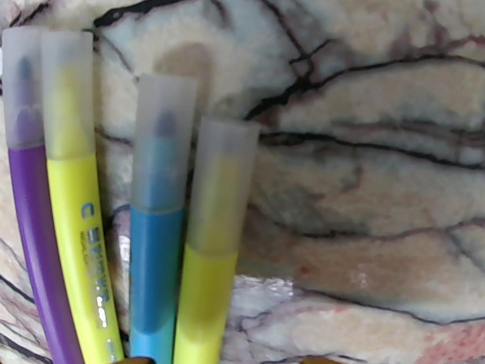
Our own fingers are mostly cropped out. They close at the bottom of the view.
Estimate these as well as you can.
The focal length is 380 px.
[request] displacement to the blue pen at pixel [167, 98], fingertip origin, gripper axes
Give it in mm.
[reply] 19 to the left, 54 up, 36 forward
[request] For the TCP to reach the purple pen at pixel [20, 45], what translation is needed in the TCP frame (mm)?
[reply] 64 to the left, 71 up, 41 forward
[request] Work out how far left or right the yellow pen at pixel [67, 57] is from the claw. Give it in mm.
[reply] 46 to the left
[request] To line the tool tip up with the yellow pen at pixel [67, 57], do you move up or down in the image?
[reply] up
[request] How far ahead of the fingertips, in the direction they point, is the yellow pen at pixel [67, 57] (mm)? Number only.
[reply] 37
